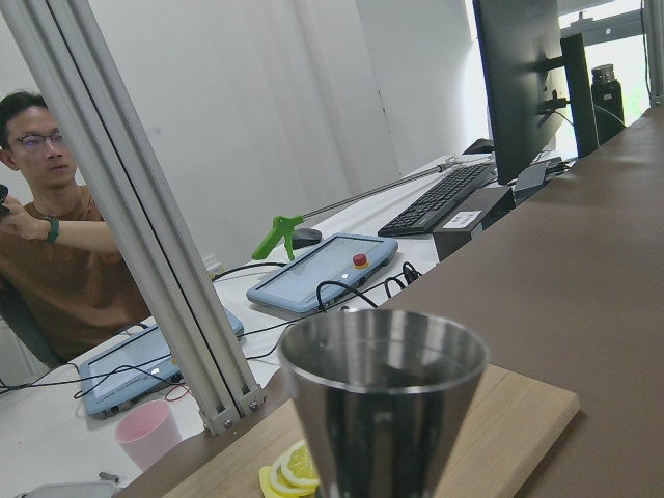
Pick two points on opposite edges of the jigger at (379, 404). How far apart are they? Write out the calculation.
Physical size ~ 3.5 cm
Endpoints: (295, 404), (469, 404)
Size in pixels = 469 - 295 = 174 px
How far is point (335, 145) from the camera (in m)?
2.637
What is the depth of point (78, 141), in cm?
41.1
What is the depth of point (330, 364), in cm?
12.0
